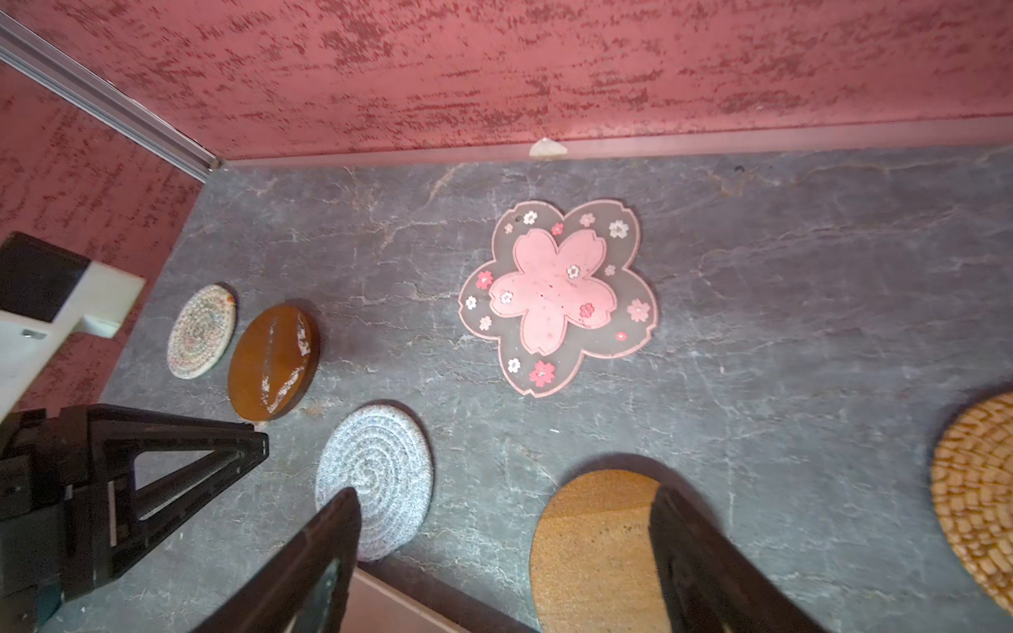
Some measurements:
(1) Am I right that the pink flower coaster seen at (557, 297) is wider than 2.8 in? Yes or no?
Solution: yes
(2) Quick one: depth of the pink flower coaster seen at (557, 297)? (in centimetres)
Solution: Roughly 27.6 cm.
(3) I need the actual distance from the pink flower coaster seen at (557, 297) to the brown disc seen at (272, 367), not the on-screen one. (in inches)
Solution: roughly 11.2 in
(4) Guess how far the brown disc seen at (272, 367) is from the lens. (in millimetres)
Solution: About 348 mm.
